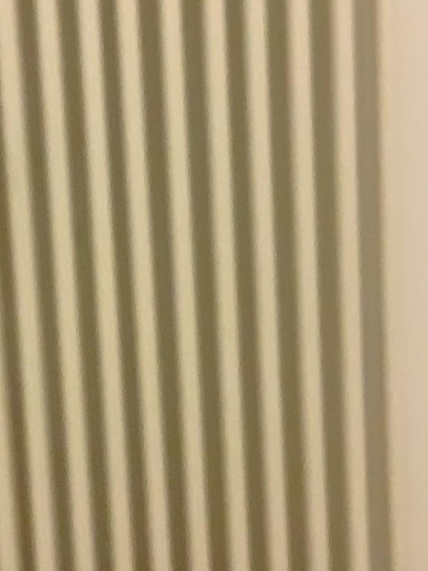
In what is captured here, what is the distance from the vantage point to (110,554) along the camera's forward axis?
1398mm

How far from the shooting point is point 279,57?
1.32 metres

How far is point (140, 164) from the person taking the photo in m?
1.30

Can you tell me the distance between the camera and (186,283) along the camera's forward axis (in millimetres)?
1265

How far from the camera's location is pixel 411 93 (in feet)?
4.39

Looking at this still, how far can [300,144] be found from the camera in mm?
1315

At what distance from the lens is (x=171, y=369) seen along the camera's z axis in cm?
129

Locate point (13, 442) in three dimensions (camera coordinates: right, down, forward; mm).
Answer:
(-239, 187, 1313)

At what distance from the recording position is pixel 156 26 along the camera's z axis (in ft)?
4.09

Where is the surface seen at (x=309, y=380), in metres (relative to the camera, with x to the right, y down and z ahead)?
(0.11, 0.11, 1.29)

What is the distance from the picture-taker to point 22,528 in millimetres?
1362

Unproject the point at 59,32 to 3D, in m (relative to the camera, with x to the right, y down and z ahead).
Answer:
(-0.17, -0.28, 1.21)
